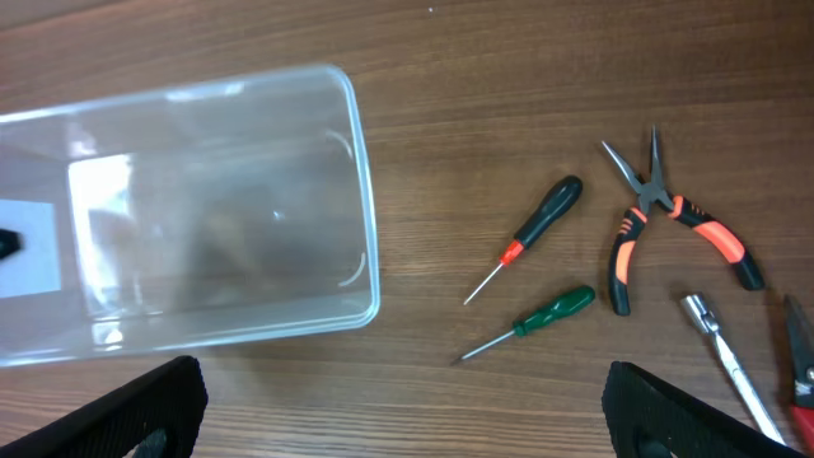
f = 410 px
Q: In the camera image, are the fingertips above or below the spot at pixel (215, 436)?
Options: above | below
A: above
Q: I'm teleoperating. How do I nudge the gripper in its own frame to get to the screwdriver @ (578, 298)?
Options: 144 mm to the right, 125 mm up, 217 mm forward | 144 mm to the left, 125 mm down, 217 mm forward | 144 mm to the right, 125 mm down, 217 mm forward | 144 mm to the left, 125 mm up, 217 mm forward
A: 144 mm to the right, 125 mm down, 217 mm forward
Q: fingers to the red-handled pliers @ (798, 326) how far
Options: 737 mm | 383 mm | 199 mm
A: 383 mm
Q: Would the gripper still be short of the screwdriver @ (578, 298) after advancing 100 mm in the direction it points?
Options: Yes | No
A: Yes
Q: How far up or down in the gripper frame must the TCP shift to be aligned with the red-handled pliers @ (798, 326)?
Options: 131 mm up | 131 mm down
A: 131 mm down
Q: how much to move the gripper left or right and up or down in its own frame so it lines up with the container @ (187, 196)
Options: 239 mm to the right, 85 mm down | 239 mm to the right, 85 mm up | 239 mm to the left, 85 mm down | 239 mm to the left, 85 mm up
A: 239 mm to the left, 85 mm down
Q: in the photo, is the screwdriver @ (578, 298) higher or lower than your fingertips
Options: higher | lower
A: higher
